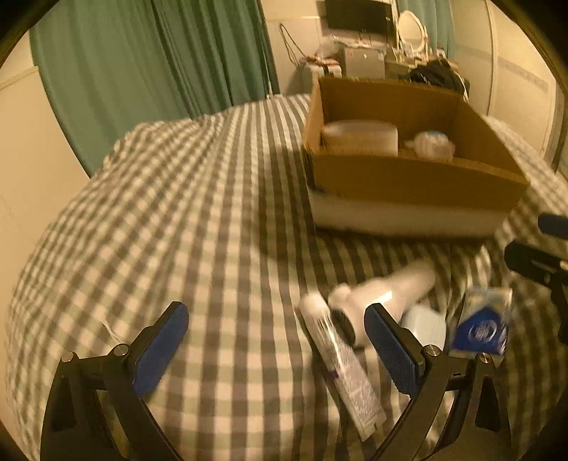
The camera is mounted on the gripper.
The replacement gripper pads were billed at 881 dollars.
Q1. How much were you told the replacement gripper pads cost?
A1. 881 dollars

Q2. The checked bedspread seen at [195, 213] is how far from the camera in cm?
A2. 18.3 centimetres

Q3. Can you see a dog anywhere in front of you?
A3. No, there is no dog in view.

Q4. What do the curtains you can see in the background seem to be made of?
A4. They seem to be made of fabric.

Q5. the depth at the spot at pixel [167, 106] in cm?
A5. 130.4 centimetres

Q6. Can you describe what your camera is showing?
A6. I see a bed with a checked cover, holding an open box and several small white and blue items, with green curtains and a cluttered table in the background.

